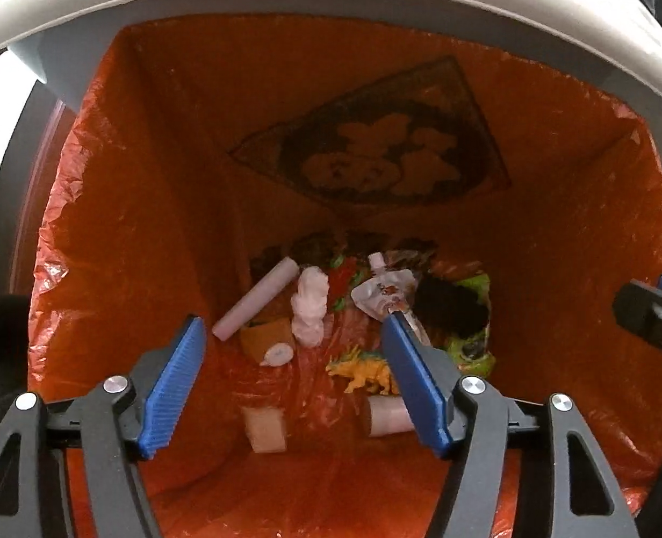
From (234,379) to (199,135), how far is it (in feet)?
0.834

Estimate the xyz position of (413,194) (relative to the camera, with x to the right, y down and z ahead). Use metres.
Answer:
(0.076, -0.066, 0.289)

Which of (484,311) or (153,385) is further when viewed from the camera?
(484,311)

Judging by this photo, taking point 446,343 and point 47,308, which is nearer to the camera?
point 47,308

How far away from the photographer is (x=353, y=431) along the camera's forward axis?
345mm

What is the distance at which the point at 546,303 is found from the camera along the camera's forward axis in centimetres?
28.0

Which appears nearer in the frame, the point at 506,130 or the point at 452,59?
the point at 452,59

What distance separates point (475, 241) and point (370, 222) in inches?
5.49

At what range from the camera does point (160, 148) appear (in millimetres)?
157

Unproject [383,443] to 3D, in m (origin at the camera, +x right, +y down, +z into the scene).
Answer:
(0.065, 0.202, 0.343)

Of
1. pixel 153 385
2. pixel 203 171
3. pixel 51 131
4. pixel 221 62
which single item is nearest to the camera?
pixel 153 385

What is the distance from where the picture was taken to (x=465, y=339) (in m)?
0.361

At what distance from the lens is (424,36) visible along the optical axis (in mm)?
129

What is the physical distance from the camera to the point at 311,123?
19.5cm

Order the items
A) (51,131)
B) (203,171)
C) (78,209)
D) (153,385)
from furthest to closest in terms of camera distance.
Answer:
(51,131), (203,171), (78,209), (153,385)

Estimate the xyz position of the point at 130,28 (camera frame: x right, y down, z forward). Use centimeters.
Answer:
(-9.5, -11.7, 10.7)

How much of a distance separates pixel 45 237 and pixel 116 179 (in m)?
0.047

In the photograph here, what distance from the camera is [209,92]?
6.25 inches

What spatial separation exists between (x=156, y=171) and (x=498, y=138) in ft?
0.739

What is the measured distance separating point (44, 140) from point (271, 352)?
0.521 metres

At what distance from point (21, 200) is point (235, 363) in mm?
437

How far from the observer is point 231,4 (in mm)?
108

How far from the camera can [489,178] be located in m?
0.256
